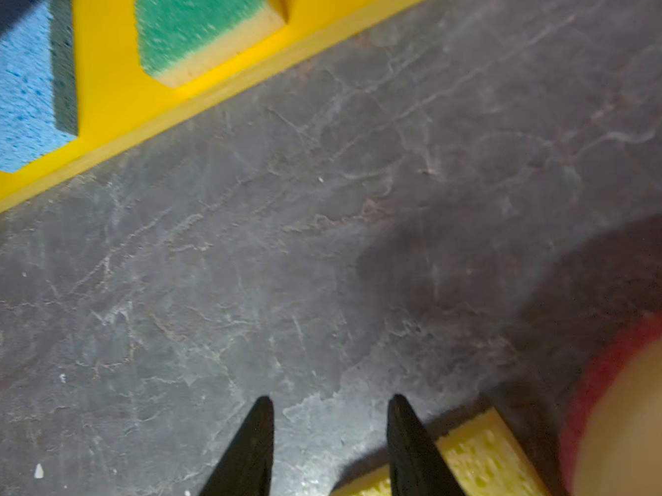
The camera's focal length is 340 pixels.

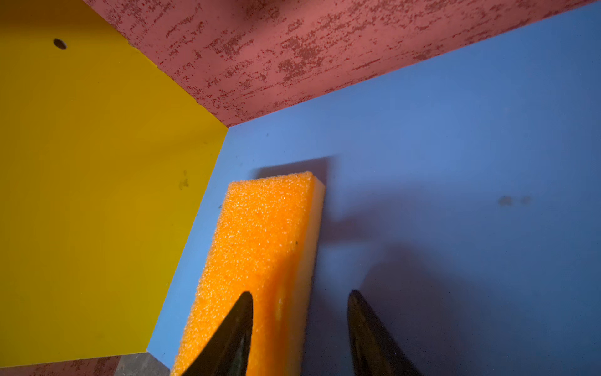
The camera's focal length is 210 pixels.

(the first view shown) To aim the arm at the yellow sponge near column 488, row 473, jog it 5 cm to the right and 2 cm down.
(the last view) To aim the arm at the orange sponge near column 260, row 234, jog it 2 cm to the left and 1 cm up.
